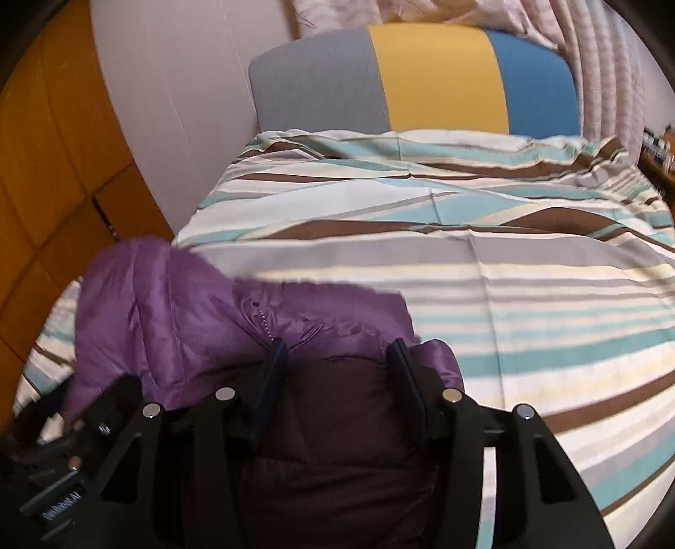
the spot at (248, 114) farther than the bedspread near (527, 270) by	27.6 inches
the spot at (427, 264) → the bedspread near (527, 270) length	4.0 inches
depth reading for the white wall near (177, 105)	33.0 inches
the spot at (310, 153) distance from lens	23.5 inches
